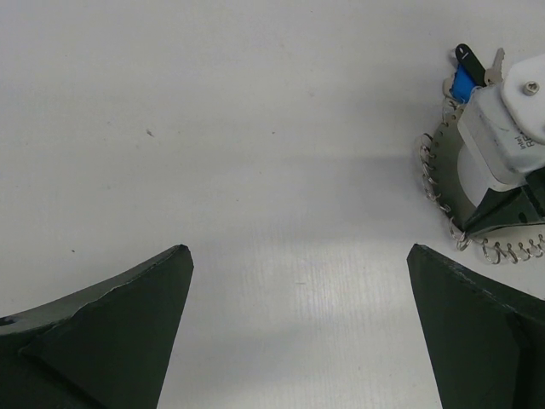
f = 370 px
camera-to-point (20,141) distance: 28.4 centimetres
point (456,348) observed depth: 9.9 centimetres
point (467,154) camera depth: 31.8 centimetres
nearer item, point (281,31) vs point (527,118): point (527,118)
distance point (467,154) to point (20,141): 36.1 centimetres
